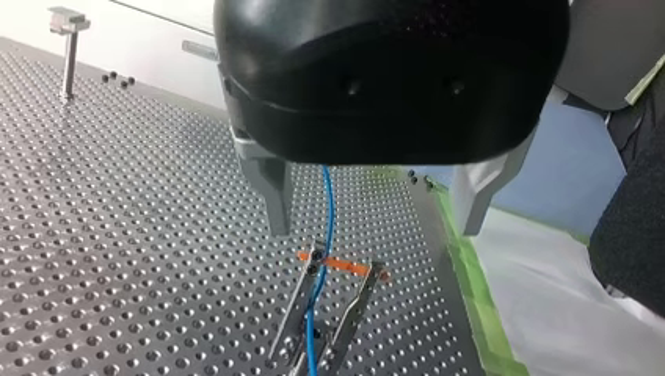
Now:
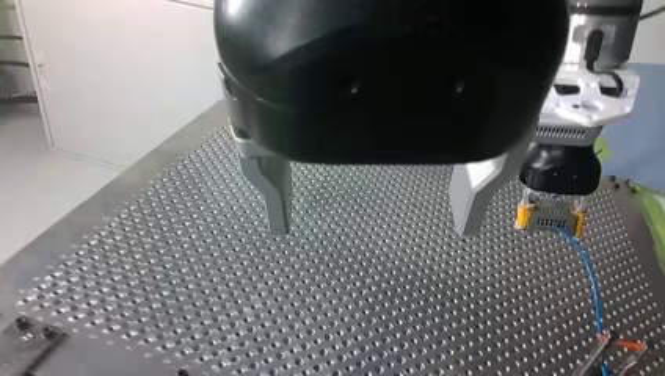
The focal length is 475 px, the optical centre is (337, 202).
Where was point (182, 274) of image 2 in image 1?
out of view
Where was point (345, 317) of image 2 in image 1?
out of view
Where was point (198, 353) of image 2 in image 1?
out of view
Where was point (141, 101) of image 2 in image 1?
out of view
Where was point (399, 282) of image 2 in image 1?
[99, 250]
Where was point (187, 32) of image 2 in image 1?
out of view
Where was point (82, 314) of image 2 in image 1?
out of view
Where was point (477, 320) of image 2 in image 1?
[207, 300]
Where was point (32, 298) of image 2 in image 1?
out of view
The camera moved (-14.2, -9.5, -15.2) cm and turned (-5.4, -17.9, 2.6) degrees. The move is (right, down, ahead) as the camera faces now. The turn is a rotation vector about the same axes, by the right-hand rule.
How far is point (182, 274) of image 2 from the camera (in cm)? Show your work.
In image 1: out of view, so can't triangulate
Depth by eye ≈ 55.9 cm
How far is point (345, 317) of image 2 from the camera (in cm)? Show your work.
In image 1: out of view, so can't triangulate
Depth by eye ≈ 54.0 cm
